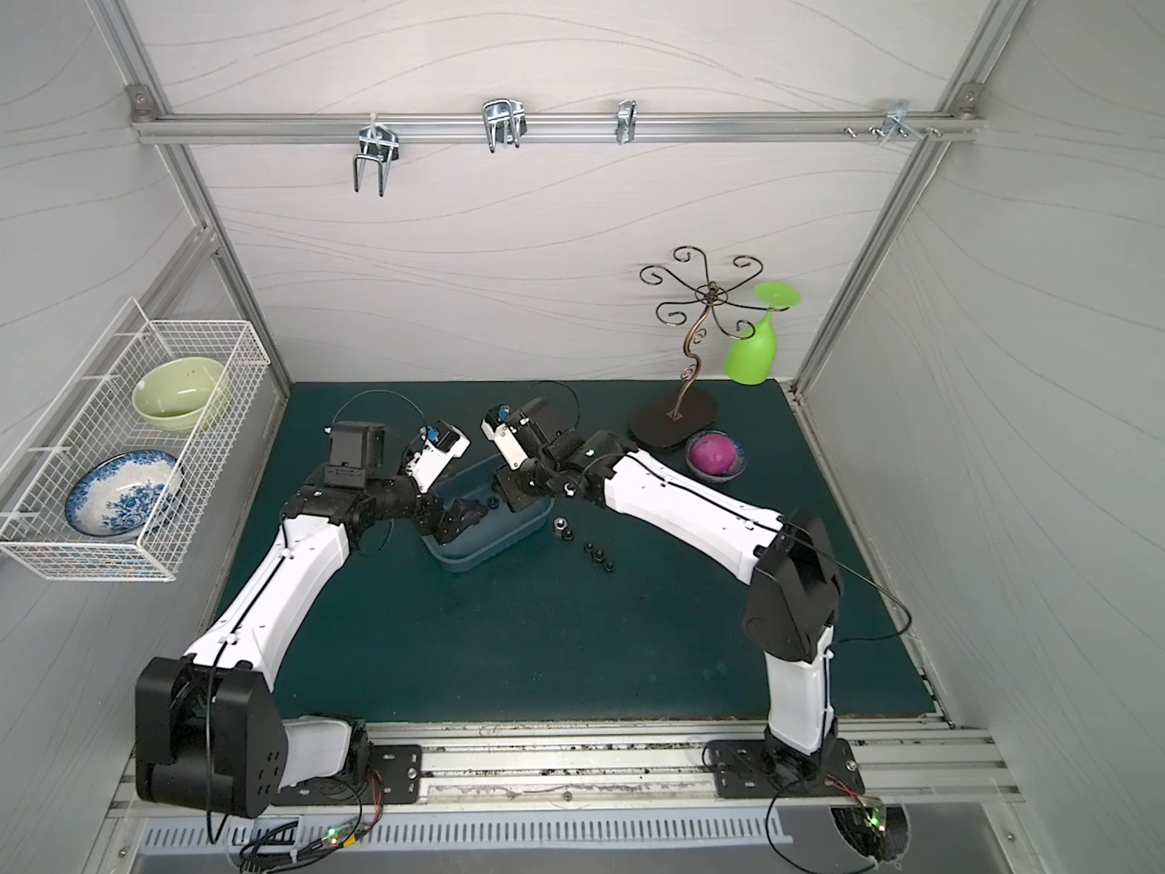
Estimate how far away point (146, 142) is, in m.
0.794
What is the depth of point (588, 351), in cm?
122.5
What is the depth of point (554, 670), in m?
0.843
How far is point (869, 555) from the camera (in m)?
1.018
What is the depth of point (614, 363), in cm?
120.4
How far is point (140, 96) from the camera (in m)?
0.772
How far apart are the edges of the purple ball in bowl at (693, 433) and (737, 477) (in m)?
0.118
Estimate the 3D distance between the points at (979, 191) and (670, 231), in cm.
44.5
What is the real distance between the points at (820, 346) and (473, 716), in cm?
99.5
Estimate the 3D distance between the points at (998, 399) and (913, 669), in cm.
43.0
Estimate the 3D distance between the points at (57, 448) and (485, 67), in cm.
73.6
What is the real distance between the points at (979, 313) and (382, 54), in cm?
94.8
